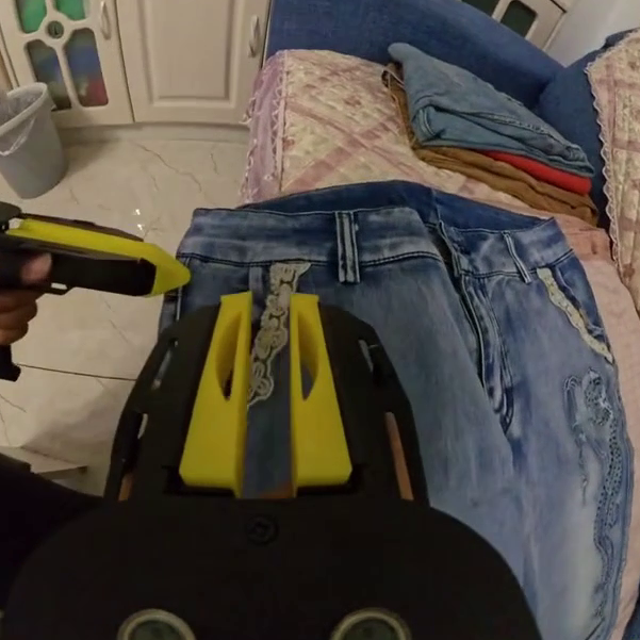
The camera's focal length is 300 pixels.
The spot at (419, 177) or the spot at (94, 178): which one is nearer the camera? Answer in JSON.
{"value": "spot at (419, 177)"}
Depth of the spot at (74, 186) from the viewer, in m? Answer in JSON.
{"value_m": 0.988}
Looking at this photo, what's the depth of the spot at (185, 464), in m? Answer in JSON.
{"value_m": 0.060}
